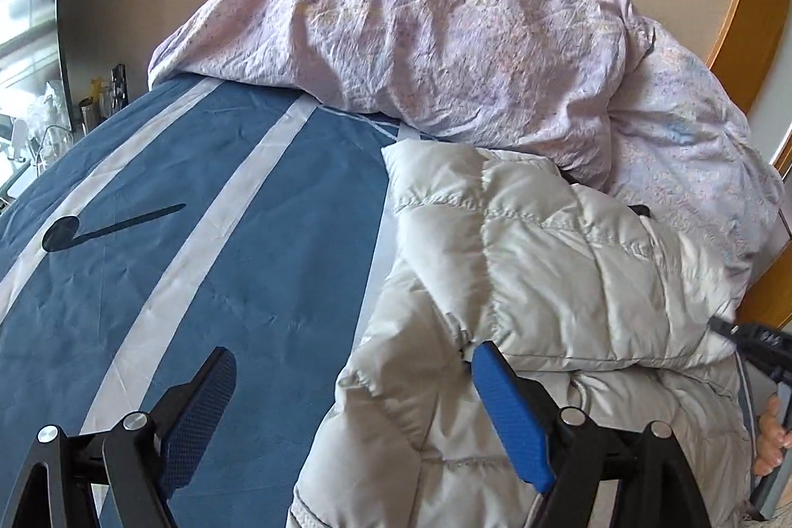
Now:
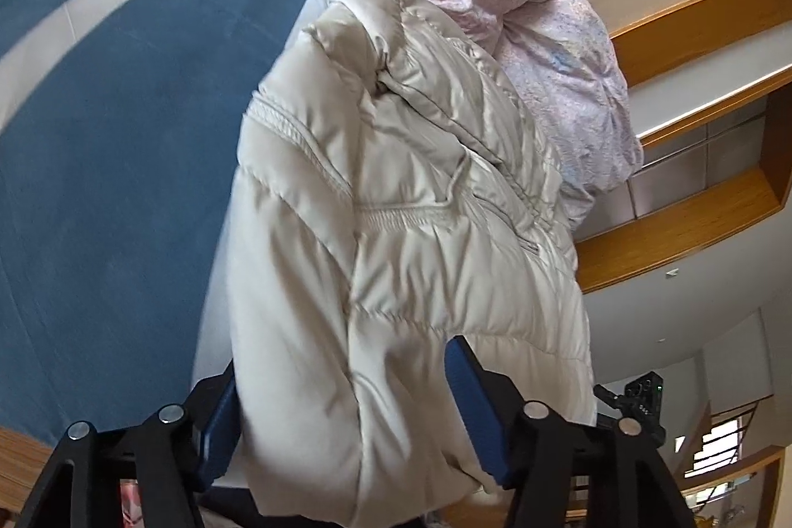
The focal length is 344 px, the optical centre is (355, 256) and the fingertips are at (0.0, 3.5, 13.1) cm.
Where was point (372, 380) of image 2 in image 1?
out of view
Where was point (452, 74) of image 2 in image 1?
[557, 300]
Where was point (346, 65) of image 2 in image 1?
[407, 388]
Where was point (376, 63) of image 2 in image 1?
[456, 344]
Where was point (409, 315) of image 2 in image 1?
out of view
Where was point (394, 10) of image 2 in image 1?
[470, 233]
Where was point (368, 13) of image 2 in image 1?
[432, 272]
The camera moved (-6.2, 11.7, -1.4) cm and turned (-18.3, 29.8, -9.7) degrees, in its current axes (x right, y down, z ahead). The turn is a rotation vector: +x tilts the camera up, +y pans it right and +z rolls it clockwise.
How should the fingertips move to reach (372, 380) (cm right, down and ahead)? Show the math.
Same point in image 1: out of view, so can't triangulate
Depth ≈ 10.4 cm
Right of the camera ≈ 0.5 cm
Down from the camera ≈ 3.9 cm
From the fingertips = (right, down, depth) - fingertips = (0.5, 3.9, 10.4) - (0.0, 3.5, 13.1) = (0.5, 0.4, -2.7) cm
Between the fingers? maybe
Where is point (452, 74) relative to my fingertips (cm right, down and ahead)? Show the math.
Same point in image 1: (557, 300)
Lens distortion: too large to triangulate
Depth ≈ 23.9 cm
Right of the camera ≈ 7.7 cm
Down from the camera ≈ -14.5 cm
From the fingertips = (right, down, depth) - fingertips = (7.7, -14.5, 23.9) - (0.0, 3.5, 13.1) = (7.7, -18.0, 10.8) cm
Between the fingers? no
